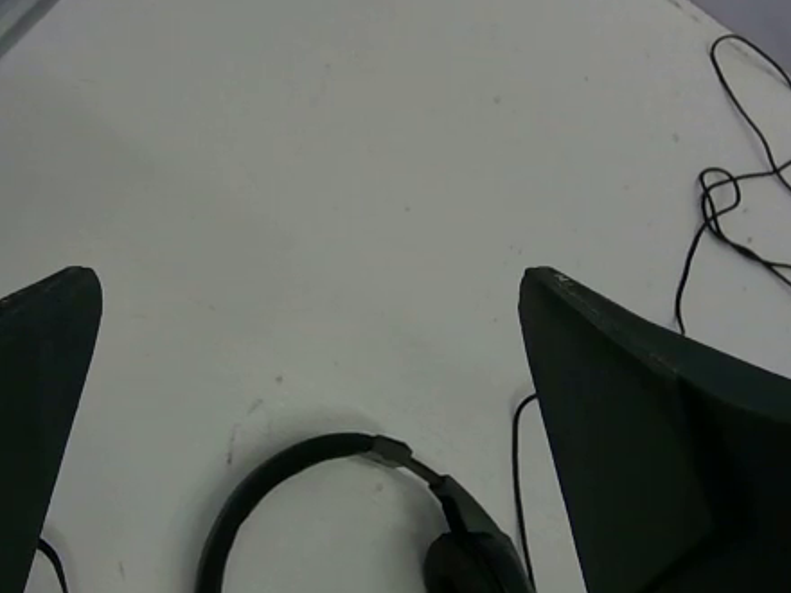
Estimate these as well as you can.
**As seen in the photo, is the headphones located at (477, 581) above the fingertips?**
No

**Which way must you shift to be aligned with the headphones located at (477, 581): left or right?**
Right

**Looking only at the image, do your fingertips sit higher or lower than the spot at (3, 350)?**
Higher

